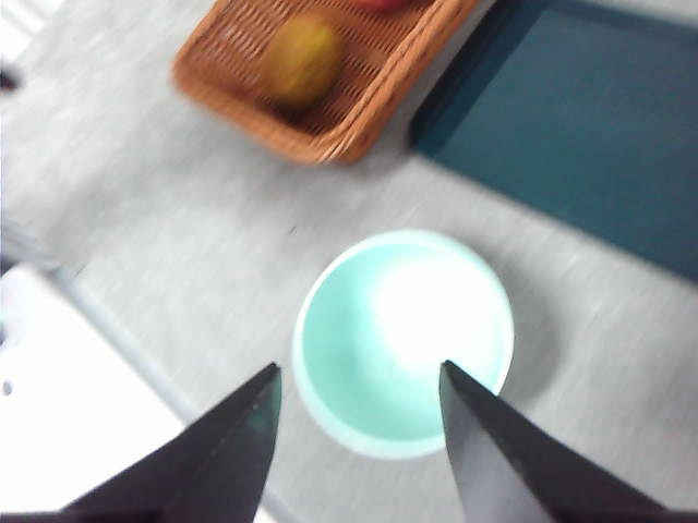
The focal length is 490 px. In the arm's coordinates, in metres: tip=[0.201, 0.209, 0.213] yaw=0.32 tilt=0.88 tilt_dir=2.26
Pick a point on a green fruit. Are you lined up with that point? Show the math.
Green fruit: pixel (301, 60)
Going straight down, the gripper lands at: (486, 440)
Error right in the picture ≈ -0.098 m
Error up in the picture ≈ 0.259 m
Picture right, in the arm's axes = (cos(yaw), sin(yaw)) = (cos(0.32), sin(0.32)) = (0.949, 0.315)
Picture up, in the arm's axes = (-sin(yaw), cos(yaw)) = (-0.315, 0.949)
Move = error right · picture right + error up · picture up = -0.098 · (0.949, 0.315) + 0.259 · (-0.315, 0.949) = (-0.175, 0.215) m
Goal = tip + move = (0.201, 0.209) + (-0.175, 0.215) = (0.026, 0.424) m
Distance to move = √((-0.175)² + 0.215²) = 0.277 m
Lined up (within 0.02 m)? 0.277 ≥ 0.02, so no
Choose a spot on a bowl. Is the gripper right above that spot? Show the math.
Bowl: pixel (408, 302)
Going straight down, the gripper lands at: (486, 440)
Error right in the picture ≈ -0.042 m
Error up in the picture ≈ 0.087 m
Picture right, in the arm's axes = (cos(yaw), sin(yaw)) = (cos(0.32), sin(0.32)) = (0.949, 0.315)
Picture up, in the arm's axes = (-sin(yaw), cos(yaw)) = (-0.315, 0.949)
Move = error right · picture right + error up · picture up = -0.042 · (0.949, 0.315) + 0.087 · (-0.315, 0.949) = (-0.067, 0.069) m
Goal = tip + move = (0.201, 0.209) + (-0.067, 0.069) = (0.134, 0.278) m
Distance to move = √((-0.067)² + 0.069²) = 0.096 m
Lined up (within 0.02 m)? 0.096 ≥ 0.02, so no
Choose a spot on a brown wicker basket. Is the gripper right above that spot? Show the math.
Brown wicker basket: pixel (233, 48)
Going straight down, the gripper lands at: (486, 440)
Error right in the picture ≈ -0.173 m
Error up in the picture ≈ 0.314 m
Picture right, in the arm's axes = (cos(yaw), sin(yaw)) = (cos(0.32), sin(0.32)) = (0.949, 0.315)
Picture up, in the arm's axes = (-sin(yaw), cos(yaw)) = (-0.315, 0.949)
Move = error right · picture right + error up · picture up = -0.173 · (0.949, 0.315) + 0.314 · (-0.315, 0.949) = (-0.263, 0.243) m
Goal = tip + move = (0.201, 0.209) + (-0.263, 0.243) = (-0.062, 0.452) m
Distance to move = √((-0.263)² + 0.243²) = 0.358 m
Lined up (within 0.02 m)? 0.358 ≥ 0.02, so no
